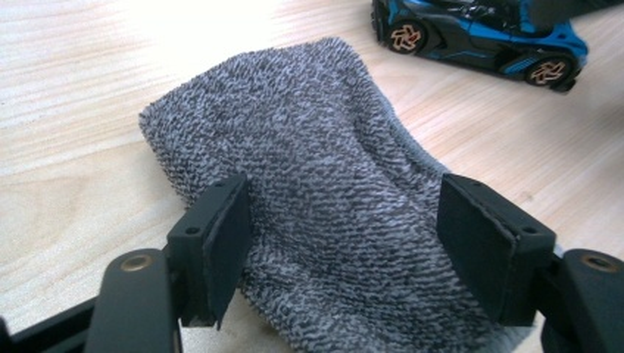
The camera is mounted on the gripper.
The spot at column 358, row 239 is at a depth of 3.6 inches.
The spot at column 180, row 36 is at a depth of 7.1 inches.
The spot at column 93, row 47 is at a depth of 6.5 inches.
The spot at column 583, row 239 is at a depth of 5.9 inches.
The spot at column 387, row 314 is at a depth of 3.4 inches.
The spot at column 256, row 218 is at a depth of 3.9 inches.
